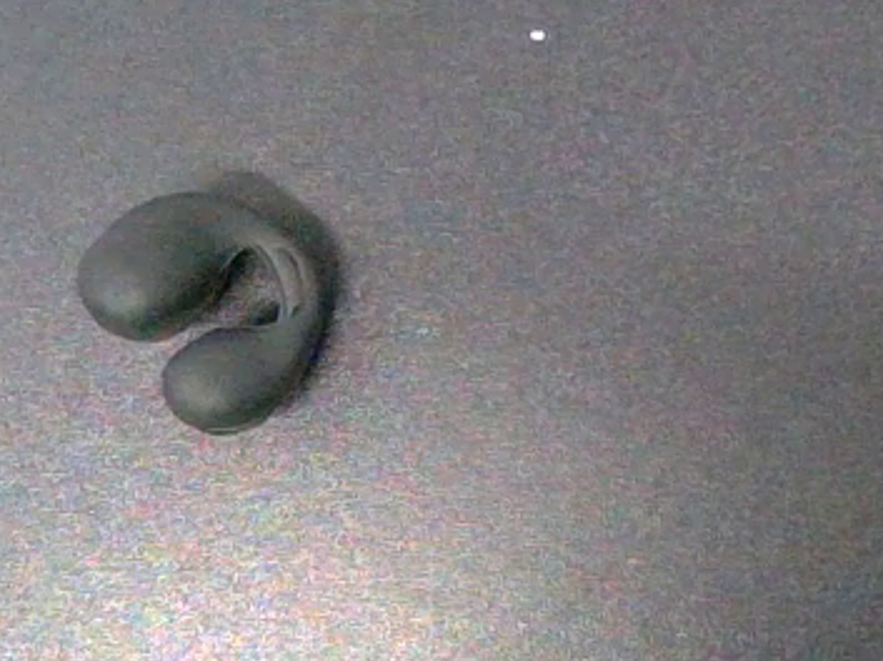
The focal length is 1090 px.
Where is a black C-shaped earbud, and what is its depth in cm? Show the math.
Location: (168, 256)
Edge pixels: (135, 208), (290, 392)
Apparent size = sqrt((290 - 135)^2 + (392 - 208)^2) = 241 px
Real size: about 2.6 cm
Distance = focal length * real size / apparent size = 1090 * 2.6 / 241 = 11.8 cm
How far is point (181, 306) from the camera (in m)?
0.118
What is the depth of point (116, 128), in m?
0.130
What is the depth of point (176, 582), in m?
0.128
